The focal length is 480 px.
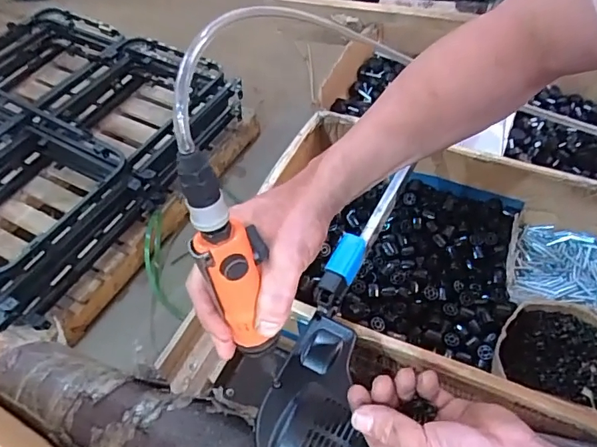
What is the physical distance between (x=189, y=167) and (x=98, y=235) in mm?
1400

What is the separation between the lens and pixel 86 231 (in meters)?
1.552

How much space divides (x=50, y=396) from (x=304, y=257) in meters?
0.366

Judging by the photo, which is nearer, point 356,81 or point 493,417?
point 493,417

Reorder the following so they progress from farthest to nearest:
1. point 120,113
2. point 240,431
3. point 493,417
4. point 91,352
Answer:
1. point 120,113
2. point 91,352
3. point 240,431
4. point 493,417

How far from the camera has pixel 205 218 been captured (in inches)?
12.60

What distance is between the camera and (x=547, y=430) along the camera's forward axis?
521 millimetres

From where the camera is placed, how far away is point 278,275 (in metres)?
0.370

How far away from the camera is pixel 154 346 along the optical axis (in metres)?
1.499

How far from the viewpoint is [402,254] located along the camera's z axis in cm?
77.2

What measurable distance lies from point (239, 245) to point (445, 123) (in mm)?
204

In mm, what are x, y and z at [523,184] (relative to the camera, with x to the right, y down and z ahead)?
(339, -59, 708)

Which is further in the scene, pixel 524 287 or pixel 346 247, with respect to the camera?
pixel 524 287

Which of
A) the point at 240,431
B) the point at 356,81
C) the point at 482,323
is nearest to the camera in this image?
the point at 240,431

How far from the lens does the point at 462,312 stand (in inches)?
27.87

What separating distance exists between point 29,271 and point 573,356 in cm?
141.0

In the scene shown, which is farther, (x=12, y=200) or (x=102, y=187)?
(x=12, y=200)

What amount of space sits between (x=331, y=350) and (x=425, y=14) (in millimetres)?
729

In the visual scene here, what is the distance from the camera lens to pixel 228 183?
182.7cm

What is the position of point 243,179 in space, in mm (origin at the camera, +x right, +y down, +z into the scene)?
(-206, -170, 1844)

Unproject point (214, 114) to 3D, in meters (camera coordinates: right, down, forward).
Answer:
(-0.308, -0.402, 1.784)

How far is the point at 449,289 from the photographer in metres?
0.735

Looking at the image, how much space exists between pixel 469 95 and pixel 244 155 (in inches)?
60.66
